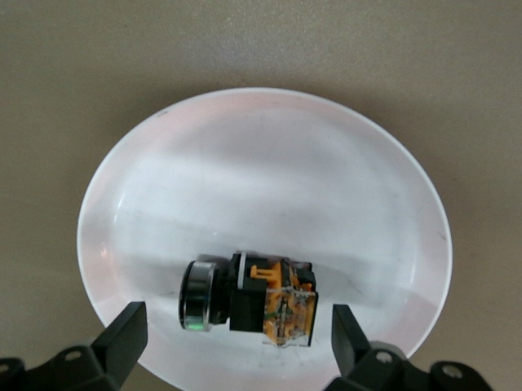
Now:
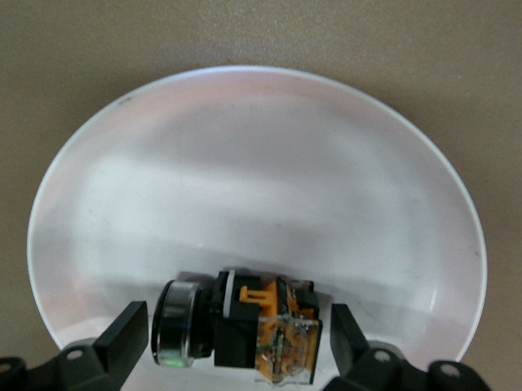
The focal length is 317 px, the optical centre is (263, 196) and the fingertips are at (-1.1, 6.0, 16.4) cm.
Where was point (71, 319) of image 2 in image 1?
[107, 293]
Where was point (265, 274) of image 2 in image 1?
[271, 257]
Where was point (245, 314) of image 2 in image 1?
[255, 286]
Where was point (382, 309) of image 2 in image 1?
[369, 287]
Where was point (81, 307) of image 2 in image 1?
[116, 283]
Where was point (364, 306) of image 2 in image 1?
[355, 285]
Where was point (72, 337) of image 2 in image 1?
[108, 307]
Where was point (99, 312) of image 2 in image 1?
[129, 288]
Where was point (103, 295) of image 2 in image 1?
[133, 273]
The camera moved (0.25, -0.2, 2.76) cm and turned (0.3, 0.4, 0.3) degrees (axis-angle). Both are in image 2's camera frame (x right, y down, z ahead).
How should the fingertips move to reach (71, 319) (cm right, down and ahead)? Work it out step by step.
In image 1: (107, 293)
Lens distortion: small
Without the rotation = (107, 293) rotated by (-0.3, -0.4, -0.3) degrees = (105, 296)
Shift in x = 105 − 71 = 34 px
Pixels from centre = 105 − 263 = -158 px
Depth = (focal length × move right − pixels from centre × move ahead) ÷ shift = (317 × 0.25 − (-158) × 2.76) ÷ 34 = (79.25 − (-436.08)) ÷ 34 = 515.33 ÷ 34 = 15.2 cm
Right of the camera ≈ -9.4 cm
Down from the camera ≈ 5.9 cm
Offset = (right, down, depth) − fingertips = (-9.4, 5.9, 15.2) − (-1.1, 6.0, 16.4) = (-8.3, -0.1, -1.2) cm
Between the fingers? no
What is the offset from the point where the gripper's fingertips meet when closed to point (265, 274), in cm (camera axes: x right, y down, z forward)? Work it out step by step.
In image 1: (271, 257)
Lens distortion: small, but the point shifts too little to triangulate reliably
Estimated depth ≈ 14.4 cm
Right of the camera = (x − centre x) × depth ÷ focal length = (265 − 263) × 14.4 ÷ 317 = 0.1 cm
Down from the camera = (y − centre y) × depth ÷ focal length = (274 − 196) × 14.4 ÷ 317 = 3.5 cm
Offset = (right, down, depth) − fingertips = (0.1, 3.5, 14.4) − (-1.1, 6.0, 16.4) = (1.2, -2.5, -2.0) cm
Between the fingers? no
